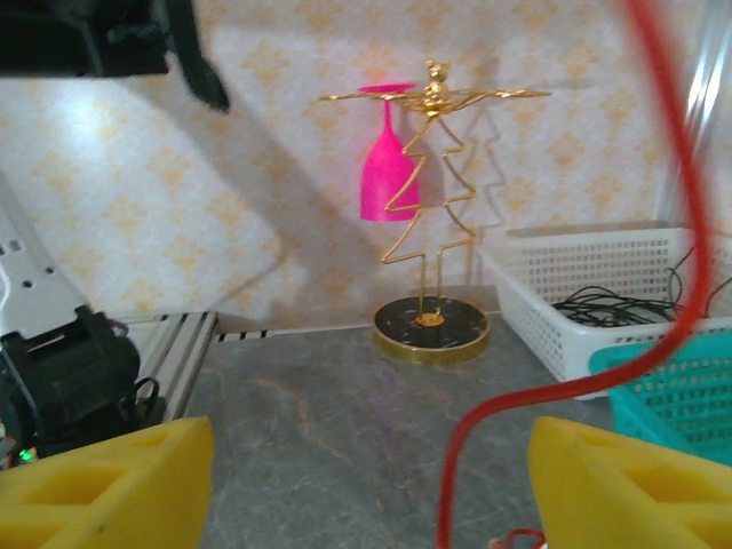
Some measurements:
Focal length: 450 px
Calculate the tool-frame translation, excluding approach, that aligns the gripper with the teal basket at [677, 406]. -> right by 25.9 cm; down by 19.4 cm
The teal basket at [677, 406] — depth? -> 37.4 cm
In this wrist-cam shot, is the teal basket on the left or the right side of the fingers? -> right
